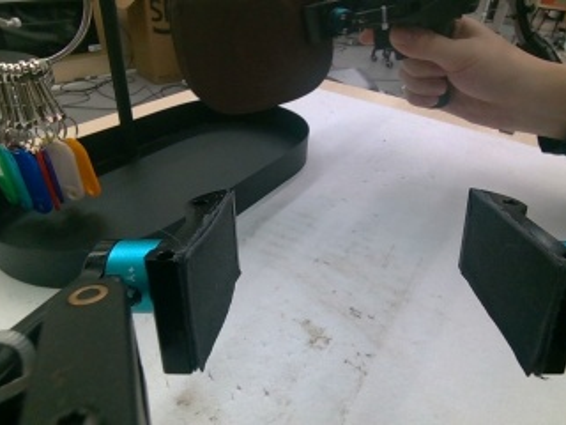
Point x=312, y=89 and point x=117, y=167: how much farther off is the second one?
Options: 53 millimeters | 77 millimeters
77 millimeters

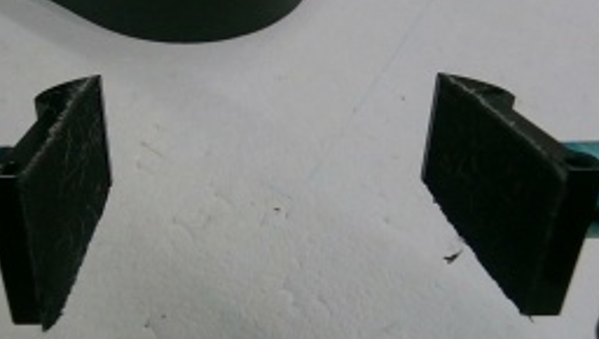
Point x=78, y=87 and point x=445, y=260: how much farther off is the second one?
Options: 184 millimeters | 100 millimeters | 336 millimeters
100 millimeters

